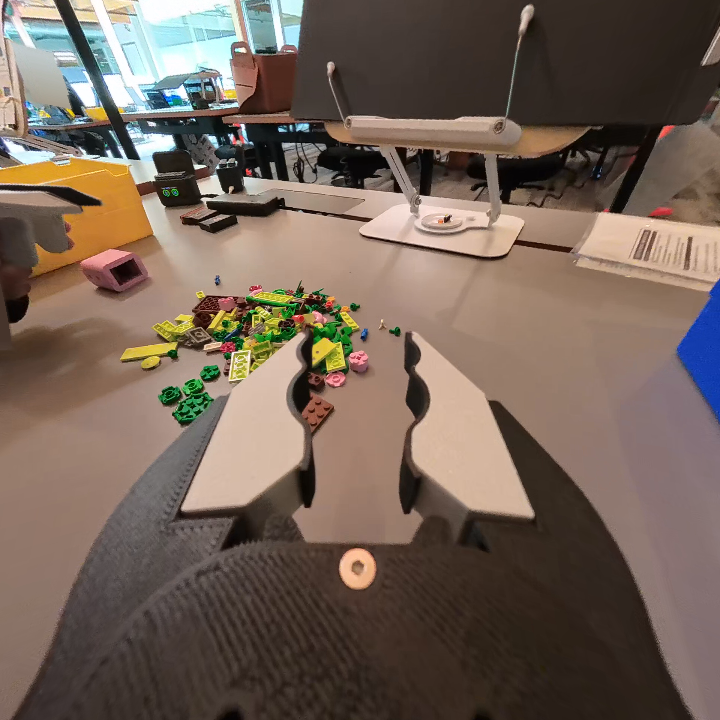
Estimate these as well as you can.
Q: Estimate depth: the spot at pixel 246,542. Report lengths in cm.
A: 6.6 cm
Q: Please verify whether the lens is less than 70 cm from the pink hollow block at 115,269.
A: yes
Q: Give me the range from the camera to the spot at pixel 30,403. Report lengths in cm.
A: 24.9 cm
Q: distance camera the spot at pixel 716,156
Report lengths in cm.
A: 145.5 cm
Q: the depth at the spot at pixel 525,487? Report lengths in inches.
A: 2.6 in
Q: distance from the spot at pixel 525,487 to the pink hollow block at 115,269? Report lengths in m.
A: 0.492 m
